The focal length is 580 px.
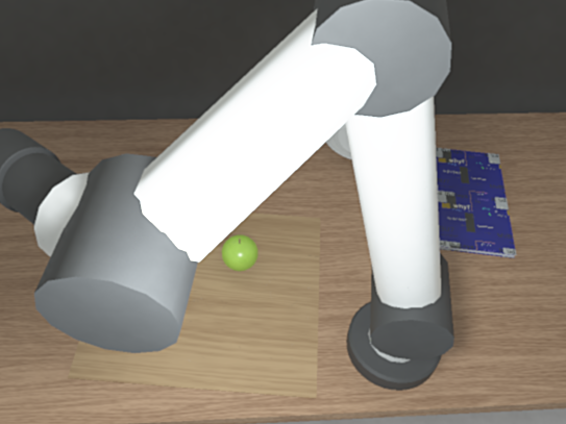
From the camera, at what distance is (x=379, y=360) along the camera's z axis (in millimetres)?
830

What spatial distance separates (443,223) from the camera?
103.3 centimetres

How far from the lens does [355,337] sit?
0.853m

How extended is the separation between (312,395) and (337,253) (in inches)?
10.14

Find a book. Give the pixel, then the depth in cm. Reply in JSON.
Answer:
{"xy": [472, 203], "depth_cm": 106.7}

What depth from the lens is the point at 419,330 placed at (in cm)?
72.2

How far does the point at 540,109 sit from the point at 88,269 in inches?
48.19

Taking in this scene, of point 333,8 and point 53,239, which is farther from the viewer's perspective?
point 53,239

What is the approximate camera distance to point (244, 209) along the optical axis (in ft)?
1.436

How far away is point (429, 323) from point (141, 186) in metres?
0.431

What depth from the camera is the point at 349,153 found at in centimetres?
113.8

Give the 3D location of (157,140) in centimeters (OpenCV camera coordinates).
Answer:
(-25.0, -14.3, 115.0)

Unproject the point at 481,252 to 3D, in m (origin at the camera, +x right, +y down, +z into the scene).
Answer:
(0.342, 0.070, 1.004)

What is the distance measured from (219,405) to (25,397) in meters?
0.274

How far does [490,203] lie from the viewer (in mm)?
1069

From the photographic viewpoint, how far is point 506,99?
130.0 centimetres
